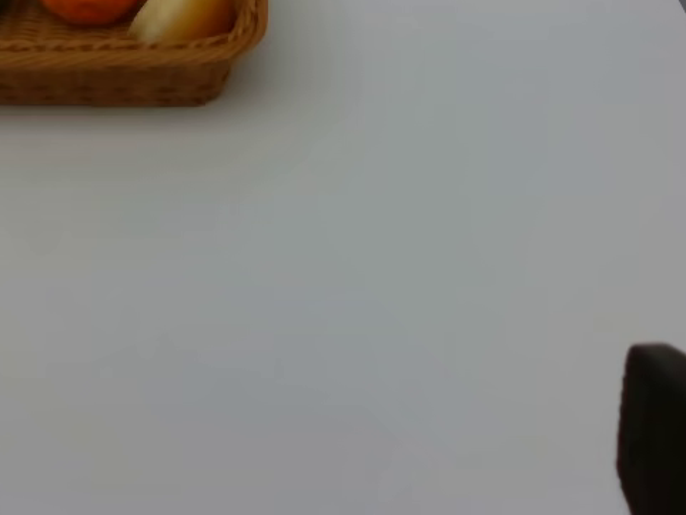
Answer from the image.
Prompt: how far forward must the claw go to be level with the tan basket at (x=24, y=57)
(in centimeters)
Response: 36.6 cm

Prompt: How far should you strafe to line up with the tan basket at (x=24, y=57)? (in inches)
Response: 5.5 in left

